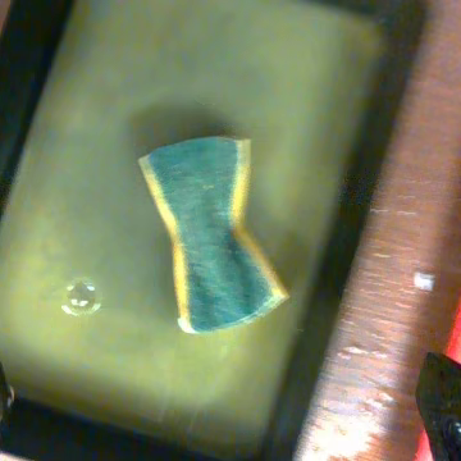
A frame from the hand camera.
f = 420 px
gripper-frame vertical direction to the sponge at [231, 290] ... down
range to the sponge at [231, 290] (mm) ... 197
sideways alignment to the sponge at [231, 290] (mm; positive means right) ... +8
